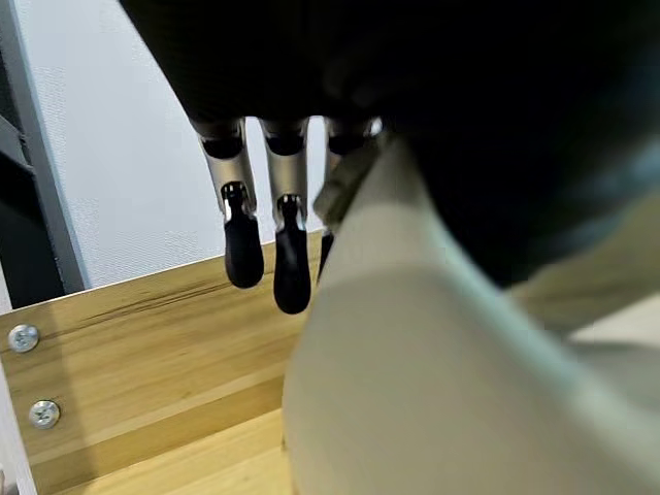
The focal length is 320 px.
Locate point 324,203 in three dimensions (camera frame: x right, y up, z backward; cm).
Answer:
(-0.4, 1.6, -8.3)

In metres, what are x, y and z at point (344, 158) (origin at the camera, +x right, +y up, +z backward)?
(0.002, 0.029, -0.086)

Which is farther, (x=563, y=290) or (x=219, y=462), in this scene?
(x=563, y=290)

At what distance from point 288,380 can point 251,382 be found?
0.123ft

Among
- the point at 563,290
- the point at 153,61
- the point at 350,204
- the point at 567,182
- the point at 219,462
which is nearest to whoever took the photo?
the point at 567,182

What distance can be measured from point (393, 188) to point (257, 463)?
0.102 meters

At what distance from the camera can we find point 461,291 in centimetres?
4.9

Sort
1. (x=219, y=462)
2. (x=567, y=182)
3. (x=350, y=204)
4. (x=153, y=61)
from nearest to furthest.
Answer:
(x=567, y=182) < (x=350, y=204) < (x=219, y=462) < (x=153, y=61)

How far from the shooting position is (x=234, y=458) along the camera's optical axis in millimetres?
109

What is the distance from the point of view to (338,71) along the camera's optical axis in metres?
0.051

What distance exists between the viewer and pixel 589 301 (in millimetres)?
146

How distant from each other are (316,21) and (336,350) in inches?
2.06

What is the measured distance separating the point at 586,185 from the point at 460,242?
22mm

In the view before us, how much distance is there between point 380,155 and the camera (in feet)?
0.221

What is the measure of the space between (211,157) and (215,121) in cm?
3.9

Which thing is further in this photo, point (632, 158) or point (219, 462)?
point (219, 462)

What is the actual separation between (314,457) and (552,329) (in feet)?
0.372

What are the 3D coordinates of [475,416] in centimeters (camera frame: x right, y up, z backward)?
(2.0, -2.2, -4.8)

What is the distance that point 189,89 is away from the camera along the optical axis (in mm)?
63

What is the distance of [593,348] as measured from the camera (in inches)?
5.24

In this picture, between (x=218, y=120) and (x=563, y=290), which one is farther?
(x=563, y=290)

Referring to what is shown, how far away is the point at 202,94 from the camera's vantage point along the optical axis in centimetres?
6.4

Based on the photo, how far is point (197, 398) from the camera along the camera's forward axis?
0.117 meters
